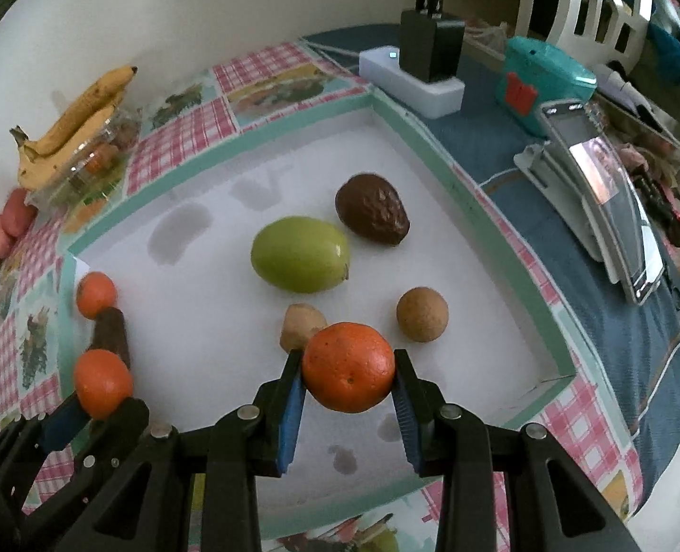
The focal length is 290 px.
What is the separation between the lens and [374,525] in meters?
0.106

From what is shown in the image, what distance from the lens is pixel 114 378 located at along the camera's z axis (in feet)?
0.338

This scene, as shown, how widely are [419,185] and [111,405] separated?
0.217 m

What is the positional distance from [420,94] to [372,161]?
0.300 ft

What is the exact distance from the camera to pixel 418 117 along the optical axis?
223 millimetres

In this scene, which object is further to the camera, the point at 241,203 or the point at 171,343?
the point at 241,203

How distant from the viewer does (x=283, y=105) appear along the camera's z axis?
0.232 m

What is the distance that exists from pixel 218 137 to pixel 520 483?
0.956 ft

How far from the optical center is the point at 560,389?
0.326 feet

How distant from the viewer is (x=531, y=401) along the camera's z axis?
0.114 m

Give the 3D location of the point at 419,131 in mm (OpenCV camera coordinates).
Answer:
(51, -93, 166)

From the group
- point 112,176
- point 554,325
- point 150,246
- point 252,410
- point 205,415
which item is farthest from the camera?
point 112,176

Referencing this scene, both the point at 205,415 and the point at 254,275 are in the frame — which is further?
the point at 254,275

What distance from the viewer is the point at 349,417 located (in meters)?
0.131

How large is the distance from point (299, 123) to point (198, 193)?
0.093m

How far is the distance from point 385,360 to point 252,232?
0.399 ft

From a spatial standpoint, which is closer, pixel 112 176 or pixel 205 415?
pixel 205 415

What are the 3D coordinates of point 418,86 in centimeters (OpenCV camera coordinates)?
(6.7, -16.4, 20.6)

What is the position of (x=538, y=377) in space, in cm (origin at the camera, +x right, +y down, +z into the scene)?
(10.8, 5.5, 12.4)

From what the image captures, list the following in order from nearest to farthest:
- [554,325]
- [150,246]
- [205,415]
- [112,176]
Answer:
[554,325]
[205,415]
[150,246]
[112,176]

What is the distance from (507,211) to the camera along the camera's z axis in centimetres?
17.4

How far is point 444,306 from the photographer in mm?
130

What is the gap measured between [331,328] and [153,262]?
152 millimetres
